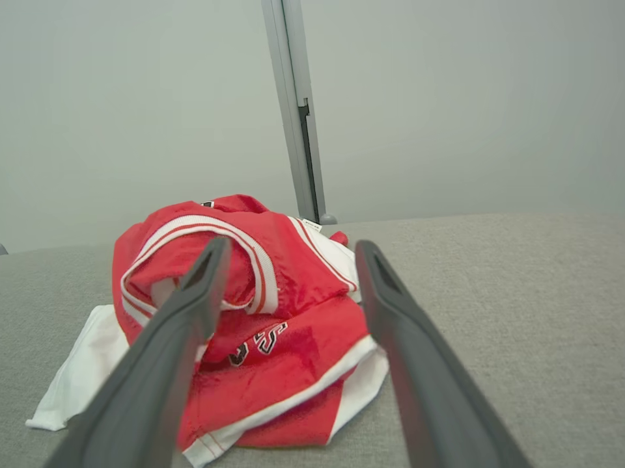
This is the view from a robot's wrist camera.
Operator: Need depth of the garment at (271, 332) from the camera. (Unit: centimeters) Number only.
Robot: 20.2
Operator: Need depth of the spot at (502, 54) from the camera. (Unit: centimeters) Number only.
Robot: 53.8
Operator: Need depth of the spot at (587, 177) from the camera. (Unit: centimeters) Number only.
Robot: 61.7
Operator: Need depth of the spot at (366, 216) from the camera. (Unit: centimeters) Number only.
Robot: 71.8
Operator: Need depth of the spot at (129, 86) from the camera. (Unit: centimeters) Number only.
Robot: 63.3
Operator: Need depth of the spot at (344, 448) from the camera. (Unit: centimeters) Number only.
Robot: 18.0
